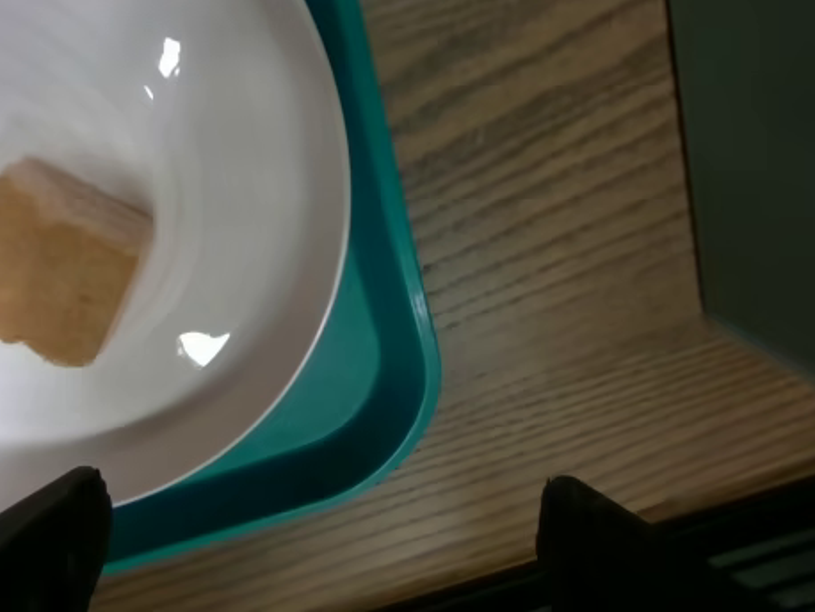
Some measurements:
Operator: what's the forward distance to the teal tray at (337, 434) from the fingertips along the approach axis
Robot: Only counting the approach direction, the teal tray at (337, 434) is forward of the fingertip plane by 79 millimetres.
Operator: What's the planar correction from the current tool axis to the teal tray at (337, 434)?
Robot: The alignment correction needed for the teal tray at (337, 434) in gripper coordinates is 4 millimetres to the right and 53 millimetres down.
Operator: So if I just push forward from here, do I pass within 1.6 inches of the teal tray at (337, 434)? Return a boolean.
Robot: false
